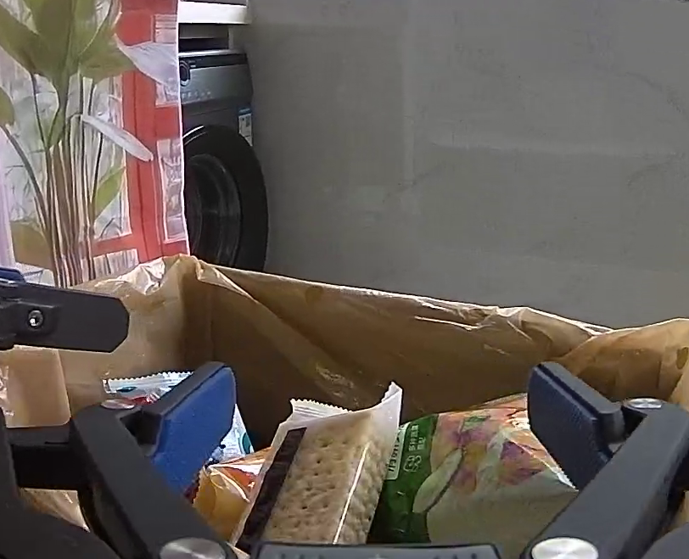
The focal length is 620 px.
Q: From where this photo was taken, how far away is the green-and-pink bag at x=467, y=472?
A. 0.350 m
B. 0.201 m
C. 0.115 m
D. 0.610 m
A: B.
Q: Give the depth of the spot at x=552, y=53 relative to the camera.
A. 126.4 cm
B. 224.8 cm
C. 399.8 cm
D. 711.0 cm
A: A.
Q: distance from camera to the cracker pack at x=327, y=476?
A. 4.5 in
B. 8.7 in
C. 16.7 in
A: B.
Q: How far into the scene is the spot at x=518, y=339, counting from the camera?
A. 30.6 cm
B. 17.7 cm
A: A.
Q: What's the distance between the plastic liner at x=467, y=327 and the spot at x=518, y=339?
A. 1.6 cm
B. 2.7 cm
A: B.
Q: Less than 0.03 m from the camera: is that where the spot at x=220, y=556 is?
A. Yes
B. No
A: B.
